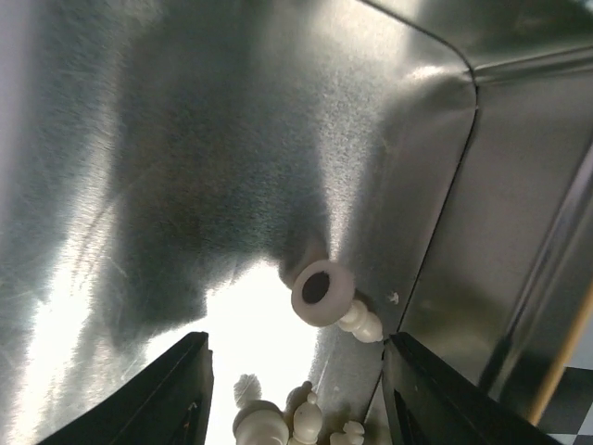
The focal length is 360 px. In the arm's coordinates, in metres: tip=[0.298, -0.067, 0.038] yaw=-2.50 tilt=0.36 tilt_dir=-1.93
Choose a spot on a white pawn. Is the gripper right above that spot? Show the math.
White pawn: pixel (308, 414)
Going straight down, the gripper lands at: (277, 318)
Gap right in the image: about 0.009 m
Gap up in the image: about -0.037 m
Image right, in the arm's axes = (cos(yaw), sin(yaw)) = (cos(-2.50), sin(-2.50)) = (-0.801, -0.598)
Image up, in the arm's axes = (-sin(yaw), cos(yaw)) = (0.598, -0.801)
Move = gap right * image right + gap up * image up = 0.009 * (-0.801, -0.598) + (-0.037) * (0.598, -0.801) = (-0.029, 0.024) m
New position = tip + move = (0.298, -0.067) + (-0.029, 0.024) = (0.269, -0.043) m
Distance to move = sqrt((-0.029)^2 + 0.024^2) = 0.038 m
Lined up (within 0.02 m)? 0.038 >= 0.02, so no
